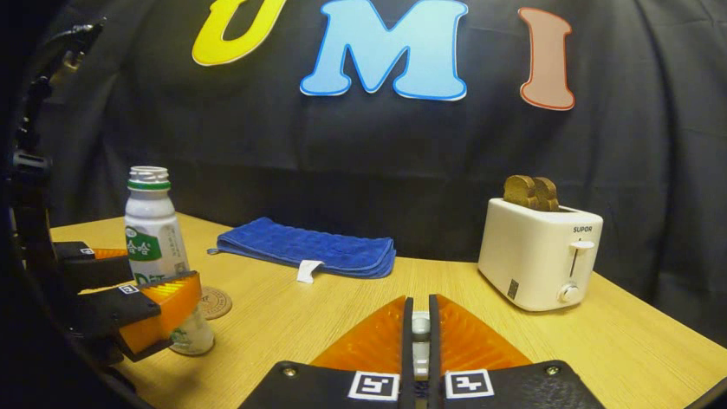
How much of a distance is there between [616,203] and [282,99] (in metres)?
0.80

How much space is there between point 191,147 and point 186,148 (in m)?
0.02

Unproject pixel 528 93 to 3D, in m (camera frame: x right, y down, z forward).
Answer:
(0.347, -0.270, 0.470)

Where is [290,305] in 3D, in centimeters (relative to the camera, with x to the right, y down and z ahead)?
(-10.2, 15.3, 34.2)

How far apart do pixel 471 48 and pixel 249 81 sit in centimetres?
52.5

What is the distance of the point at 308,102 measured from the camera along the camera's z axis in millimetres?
554

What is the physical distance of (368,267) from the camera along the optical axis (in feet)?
1.51

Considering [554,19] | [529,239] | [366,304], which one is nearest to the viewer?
[529,239]

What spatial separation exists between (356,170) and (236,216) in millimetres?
349

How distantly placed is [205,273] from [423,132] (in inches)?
19.72

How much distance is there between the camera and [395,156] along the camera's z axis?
54.5cm

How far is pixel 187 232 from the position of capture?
0.57m

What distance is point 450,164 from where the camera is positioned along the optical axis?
1.731 ft

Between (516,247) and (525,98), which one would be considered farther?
(525,98)

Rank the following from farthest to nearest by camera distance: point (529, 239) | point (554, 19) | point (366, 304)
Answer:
point (554, 19) > point (366, 304) > point (529, 239)

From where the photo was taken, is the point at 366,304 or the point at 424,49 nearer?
the point at 366,304

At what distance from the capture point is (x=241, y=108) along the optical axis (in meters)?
0.58

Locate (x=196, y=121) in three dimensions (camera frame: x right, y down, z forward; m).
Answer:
(-0.461, -0.230, 0.614)

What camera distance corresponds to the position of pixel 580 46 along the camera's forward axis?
415mm

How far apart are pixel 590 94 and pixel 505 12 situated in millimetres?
313

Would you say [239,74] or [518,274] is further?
[239,74]

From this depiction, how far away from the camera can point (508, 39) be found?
1.498ft

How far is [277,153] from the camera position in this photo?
0.59 m
